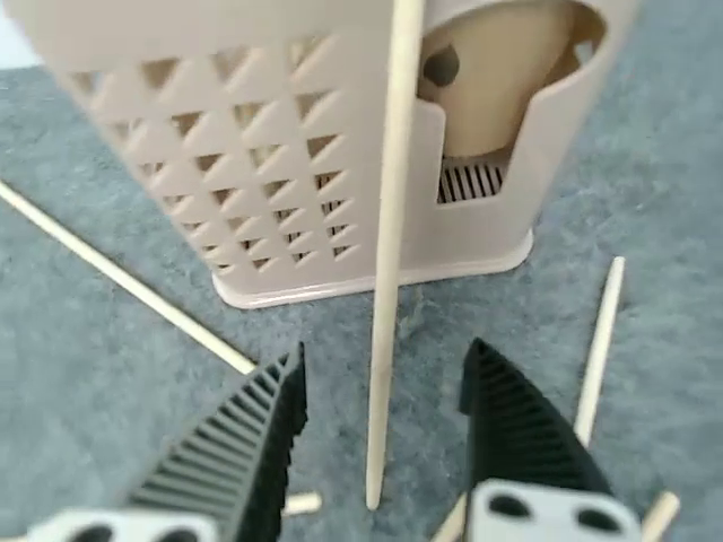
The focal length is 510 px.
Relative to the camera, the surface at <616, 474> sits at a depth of 18.1 centimetres.
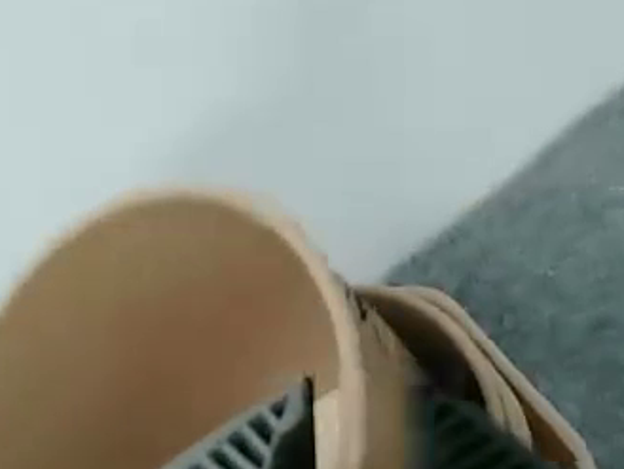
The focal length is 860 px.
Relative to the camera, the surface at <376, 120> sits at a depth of 35.5 centimetres.
